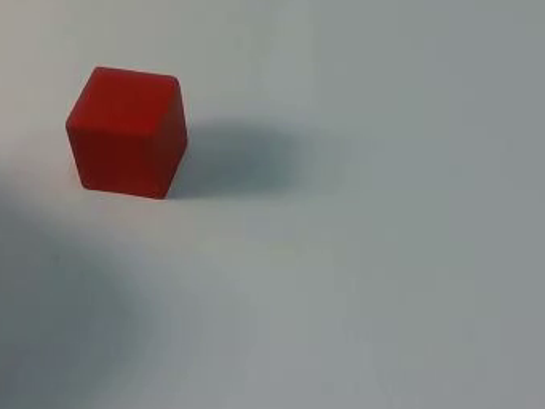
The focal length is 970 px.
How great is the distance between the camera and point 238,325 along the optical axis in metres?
0.475

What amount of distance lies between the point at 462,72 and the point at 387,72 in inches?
1.76

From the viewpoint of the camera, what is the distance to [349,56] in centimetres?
61.2

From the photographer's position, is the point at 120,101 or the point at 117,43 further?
the point at 117,43

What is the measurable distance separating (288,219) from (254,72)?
124mm

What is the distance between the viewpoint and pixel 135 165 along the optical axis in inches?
20.31

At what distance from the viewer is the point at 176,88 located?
1.723ft

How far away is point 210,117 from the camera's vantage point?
579 millimetres

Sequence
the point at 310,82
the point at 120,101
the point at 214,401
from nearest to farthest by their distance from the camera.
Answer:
the point at 214,401 → the point at 120,101 → the point at 310,82

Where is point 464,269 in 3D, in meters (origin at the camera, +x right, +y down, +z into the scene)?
(0.096, 0.033, 0.493)

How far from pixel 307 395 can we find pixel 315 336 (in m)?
0.034

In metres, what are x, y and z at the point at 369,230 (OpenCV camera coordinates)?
(0.051, 0.014, 0.514)

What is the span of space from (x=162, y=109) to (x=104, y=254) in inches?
3.24

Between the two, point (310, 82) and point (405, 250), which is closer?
point (405, 250)

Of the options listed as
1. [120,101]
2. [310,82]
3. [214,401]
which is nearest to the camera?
[214,401]

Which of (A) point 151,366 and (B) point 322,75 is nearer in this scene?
(A) point 151,366

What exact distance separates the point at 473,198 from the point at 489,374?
111 mm

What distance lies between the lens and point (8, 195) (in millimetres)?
542

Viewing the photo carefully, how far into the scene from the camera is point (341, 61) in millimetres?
609

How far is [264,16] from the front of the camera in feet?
2.112

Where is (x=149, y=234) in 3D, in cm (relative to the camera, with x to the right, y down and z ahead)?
(-6.6, 1.6, 51.9)

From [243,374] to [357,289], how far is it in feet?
0.244

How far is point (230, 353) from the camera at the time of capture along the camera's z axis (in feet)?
1.521
